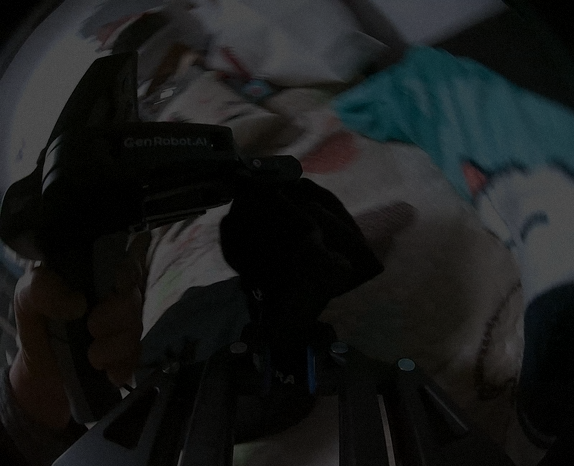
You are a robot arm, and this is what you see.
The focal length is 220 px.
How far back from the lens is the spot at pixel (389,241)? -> Maybe 0.197 m.
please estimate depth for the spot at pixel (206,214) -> That's 0.453 m.
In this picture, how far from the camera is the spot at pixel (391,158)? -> The spot at pixel (391,158) sits about 0.247 m away.
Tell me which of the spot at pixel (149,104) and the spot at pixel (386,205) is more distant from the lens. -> Probably the spot at pixel (149,104).
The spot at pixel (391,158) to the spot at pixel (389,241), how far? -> 0.126 m or so.
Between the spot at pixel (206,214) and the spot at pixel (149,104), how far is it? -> I get 0.768 m.
